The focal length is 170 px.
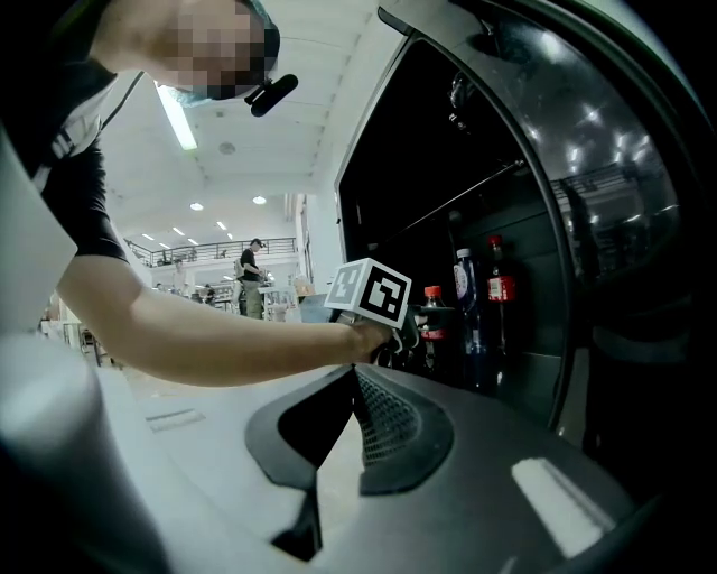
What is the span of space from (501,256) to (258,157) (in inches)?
114.47

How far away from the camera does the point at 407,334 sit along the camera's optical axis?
0.738 ft

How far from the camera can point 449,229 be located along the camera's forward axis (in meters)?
0.436

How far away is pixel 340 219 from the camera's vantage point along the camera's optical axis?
36.3cm

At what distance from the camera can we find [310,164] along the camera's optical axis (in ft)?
7.606

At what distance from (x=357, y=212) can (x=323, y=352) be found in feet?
0.993

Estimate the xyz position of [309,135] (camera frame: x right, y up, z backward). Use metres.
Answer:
(-0.609, 1.929, -1.758)

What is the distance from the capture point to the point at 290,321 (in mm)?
2198

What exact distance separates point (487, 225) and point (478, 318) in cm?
22.0

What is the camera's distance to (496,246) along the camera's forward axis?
0.284 metres

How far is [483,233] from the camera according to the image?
0.348 m

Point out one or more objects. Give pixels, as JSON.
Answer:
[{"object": "soda bottle", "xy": [431, 316]}]

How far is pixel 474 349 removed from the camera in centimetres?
32.2

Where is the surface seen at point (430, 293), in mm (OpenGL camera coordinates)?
(128, -18, -279)

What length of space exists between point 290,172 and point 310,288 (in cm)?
243.9
